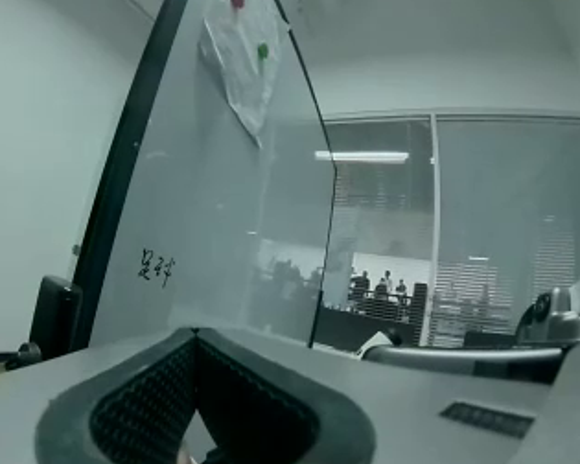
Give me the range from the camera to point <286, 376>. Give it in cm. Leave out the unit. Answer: 7.6
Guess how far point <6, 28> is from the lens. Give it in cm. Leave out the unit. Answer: 86.9
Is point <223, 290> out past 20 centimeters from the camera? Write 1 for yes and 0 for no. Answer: 1
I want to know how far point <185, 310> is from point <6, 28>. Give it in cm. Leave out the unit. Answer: 224.9
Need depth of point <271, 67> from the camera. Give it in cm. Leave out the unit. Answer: 44.0
